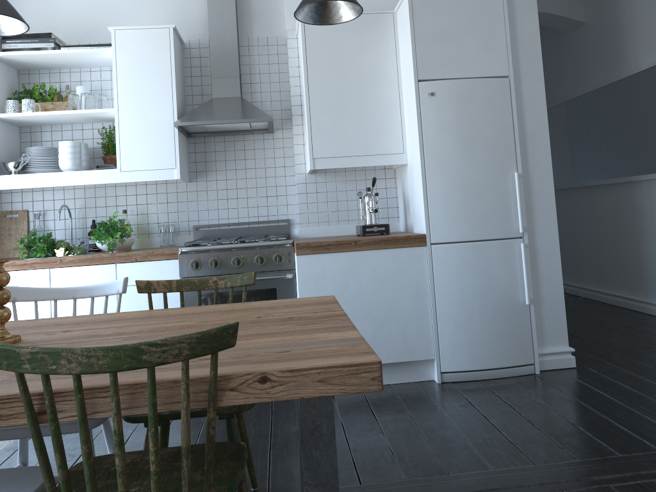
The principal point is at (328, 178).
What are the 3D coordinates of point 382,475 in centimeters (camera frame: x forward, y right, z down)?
(220, 21, 116)

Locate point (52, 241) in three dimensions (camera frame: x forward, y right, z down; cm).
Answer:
(362, -177, 40)

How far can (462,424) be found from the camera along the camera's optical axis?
2.67m

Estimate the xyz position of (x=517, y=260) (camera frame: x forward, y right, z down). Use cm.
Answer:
(340, 114, 49)

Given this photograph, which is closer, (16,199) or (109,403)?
(109,403)

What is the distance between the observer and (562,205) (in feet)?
20.4

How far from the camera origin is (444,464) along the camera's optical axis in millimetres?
2267

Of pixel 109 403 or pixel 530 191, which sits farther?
pixel 530 191

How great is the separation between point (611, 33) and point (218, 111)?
3.71 m

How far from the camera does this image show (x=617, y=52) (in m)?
5.08

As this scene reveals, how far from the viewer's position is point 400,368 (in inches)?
133

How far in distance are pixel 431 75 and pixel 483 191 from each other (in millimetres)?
775

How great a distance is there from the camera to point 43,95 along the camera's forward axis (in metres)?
4.06

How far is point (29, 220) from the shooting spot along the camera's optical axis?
399 centimetres

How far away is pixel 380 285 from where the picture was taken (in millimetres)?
3333

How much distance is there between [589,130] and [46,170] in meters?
4.83

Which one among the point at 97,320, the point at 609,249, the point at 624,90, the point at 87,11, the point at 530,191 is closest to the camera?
the point at 97,320

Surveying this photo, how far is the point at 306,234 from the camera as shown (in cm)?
400

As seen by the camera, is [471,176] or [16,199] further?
[16,199]

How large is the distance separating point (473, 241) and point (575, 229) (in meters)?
3.10

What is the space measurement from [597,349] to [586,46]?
10.2 ft

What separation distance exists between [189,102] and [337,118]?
1178 millimetres

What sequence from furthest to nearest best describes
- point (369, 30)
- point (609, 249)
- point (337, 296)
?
point (609, 249) → point (369, 30) → point (337, 296)
